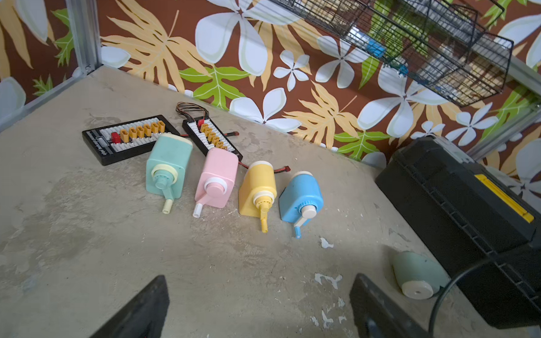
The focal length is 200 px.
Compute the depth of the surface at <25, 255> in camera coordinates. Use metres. 0.220 metres.
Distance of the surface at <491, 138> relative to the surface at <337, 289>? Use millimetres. 767 millimetres.
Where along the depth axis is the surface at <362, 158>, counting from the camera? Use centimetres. 76.6 centimetres.
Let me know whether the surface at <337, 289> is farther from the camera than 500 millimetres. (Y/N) N.
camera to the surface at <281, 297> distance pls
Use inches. 12.2 inches.
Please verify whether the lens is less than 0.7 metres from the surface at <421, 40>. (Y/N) Y.
